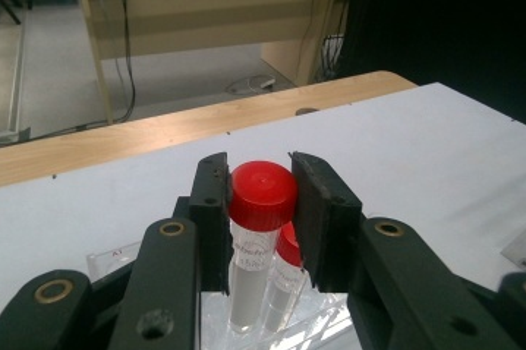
Input: How wide should I open the fingers to get around the red cap at (x=263, y=204)?
Output: ~2 centimetres.
Input: In this picture, how far from the camera is the red cap at (x=263, y=204)?
Output: ~9 centimetres.
